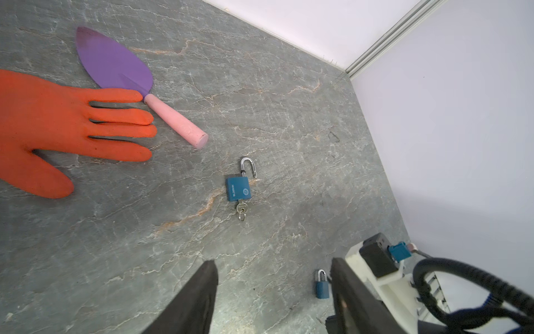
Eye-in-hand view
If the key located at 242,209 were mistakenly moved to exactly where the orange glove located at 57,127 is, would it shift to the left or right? left
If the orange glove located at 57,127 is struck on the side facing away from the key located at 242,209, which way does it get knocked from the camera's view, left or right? right
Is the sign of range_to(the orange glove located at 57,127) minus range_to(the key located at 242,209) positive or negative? negative
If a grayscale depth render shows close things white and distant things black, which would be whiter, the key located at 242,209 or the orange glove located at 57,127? the orange glove
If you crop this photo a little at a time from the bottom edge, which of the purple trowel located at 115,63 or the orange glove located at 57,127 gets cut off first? the orange glove
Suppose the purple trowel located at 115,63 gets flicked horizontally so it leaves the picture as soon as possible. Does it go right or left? left
